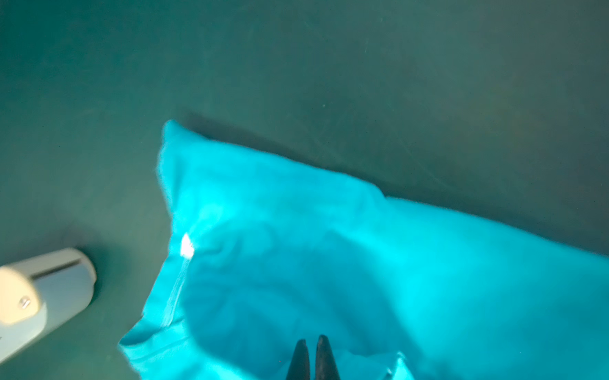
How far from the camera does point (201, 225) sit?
0.534 feet

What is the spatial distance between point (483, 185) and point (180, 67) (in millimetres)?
219

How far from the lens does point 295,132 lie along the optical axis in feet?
0.53

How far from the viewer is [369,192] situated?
15.1 centimetres

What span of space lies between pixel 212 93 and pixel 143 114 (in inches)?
2.16

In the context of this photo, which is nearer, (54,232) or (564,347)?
(564,347)

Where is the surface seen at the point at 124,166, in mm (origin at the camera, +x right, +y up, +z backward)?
(-136, 16, -181)

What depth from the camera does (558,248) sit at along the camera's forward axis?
0.450ft

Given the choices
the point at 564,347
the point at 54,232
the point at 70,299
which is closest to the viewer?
the point at 564,347

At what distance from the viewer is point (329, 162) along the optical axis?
159 mm

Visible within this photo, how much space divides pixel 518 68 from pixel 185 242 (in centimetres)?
24.1

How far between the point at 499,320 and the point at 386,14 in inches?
7.85

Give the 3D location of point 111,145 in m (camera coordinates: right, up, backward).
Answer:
(-0.145, 0.031, -0.181)

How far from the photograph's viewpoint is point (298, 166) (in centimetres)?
15.6

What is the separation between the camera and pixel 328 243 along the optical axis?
0.16 m

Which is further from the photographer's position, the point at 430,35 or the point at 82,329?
the point at 82,329

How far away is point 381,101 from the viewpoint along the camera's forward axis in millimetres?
153

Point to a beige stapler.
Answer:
(30, 298)
